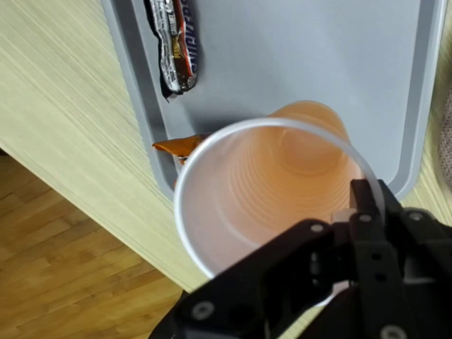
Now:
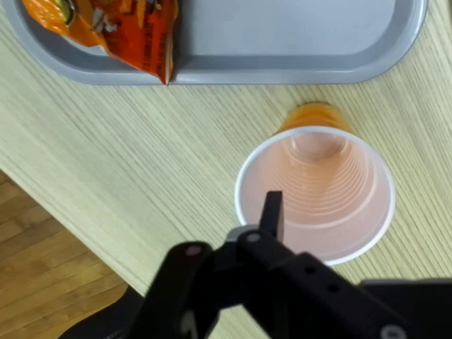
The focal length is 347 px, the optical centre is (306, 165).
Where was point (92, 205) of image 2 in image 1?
[194, 271]
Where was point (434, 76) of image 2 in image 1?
[423, 200]
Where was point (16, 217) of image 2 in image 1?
[64, 216]
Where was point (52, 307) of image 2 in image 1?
[98, 287]
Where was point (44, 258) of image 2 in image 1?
[90, 249]
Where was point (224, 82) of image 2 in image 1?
hidden
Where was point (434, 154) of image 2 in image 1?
hidden
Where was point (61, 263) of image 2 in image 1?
[104, 252]
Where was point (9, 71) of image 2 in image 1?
[147, 201]
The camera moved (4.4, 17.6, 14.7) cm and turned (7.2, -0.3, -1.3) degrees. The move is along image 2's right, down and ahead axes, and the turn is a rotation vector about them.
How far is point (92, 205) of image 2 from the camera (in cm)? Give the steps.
Same point in image 1: (194, 271)
Lens distortion: small
With the camera's turn undone = (194, 271) rotated by (-7.2, 0.3, 1.3) degrees = (188, 318)
Disparity in y = 318 - 205 = 113 px
Pixels from centre = 318 - 165 = 153 px
Depth = (focal length · move down - pixels from centre · move ahead) / disparity = (347 · 17.6 - 153 · 14.7) / 113 = (6107.2 - 2249.1) / 113 = 3858.1 / 113 = 34.1 cm
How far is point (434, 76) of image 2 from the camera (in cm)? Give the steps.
Same point in image 1: (423, 200)
Lens distortion: small
With the camera's turn undone = (423, 200) rotated by (-7.2, 0.3, 1.3) degrees = (426, 248)
Disparity in y = 248 - 76 = 172 px
Pixels from centre = 248 - 165 = 83 px
Depth = (focal length · move down - pixels from centre · move ahead) / disparity = (347 · 17.6 - 83 · 14.7) / 172 = (6107.2 - 1220.1) / 172 = 4887.1 / 172 = 28.4 cm
